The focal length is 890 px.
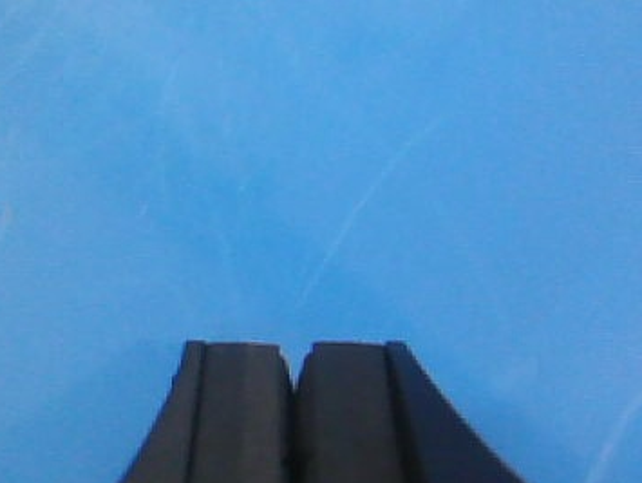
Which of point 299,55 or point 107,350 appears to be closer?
point 107,350

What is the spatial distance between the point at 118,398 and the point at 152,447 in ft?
0.167

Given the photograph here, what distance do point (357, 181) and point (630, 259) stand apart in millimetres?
51

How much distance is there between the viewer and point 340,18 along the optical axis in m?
0.171

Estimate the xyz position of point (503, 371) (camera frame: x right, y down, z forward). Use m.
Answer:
(0.030, 0.022, 0.152)

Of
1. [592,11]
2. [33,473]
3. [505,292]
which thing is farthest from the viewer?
[592,11]

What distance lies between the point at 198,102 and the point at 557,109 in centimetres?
6.8

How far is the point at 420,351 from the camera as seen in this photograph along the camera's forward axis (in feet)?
0.497

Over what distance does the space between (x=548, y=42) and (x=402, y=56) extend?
0.098 feet

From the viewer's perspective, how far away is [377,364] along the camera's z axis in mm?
105

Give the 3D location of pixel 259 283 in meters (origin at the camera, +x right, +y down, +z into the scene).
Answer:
(-0.010, 0.007, 0.150)

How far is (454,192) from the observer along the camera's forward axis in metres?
0.162

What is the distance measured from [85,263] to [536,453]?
0.260ft

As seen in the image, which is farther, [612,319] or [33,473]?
[612,319]

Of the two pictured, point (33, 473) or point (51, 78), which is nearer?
point (33, 473)

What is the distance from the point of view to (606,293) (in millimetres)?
160

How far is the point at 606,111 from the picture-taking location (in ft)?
0.565

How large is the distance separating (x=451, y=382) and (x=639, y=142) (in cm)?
6.1

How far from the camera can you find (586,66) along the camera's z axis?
6.88 inches

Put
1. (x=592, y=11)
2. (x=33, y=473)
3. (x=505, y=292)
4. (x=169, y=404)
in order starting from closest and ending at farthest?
(x=169, y=404), (x=33, y=473), (x=505, y=292), (x=592, y=11)

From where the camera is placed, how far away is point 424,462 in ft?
0.285

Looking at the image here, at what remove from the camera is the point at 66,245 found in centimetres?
14.8

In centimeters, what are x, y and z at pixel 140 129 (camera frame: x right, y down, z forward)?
(-3.2, -2.0, 15.7)
